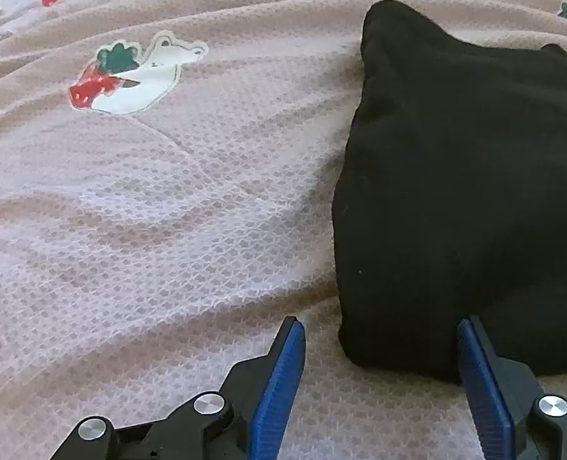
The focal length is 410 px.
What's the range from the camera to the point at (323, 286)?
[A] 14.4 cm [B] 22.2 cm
A
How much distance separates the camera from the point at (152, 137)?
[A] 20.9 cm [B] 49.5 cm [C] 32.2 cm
A
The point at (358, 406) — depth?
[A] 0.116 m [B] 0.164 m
A
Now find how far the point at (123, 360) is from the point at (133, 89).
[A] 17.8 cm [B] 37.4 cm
A
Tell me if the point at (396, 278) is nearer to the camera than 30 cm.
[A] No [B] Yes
B
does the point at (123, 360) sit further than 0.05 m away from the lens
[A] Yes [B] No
A
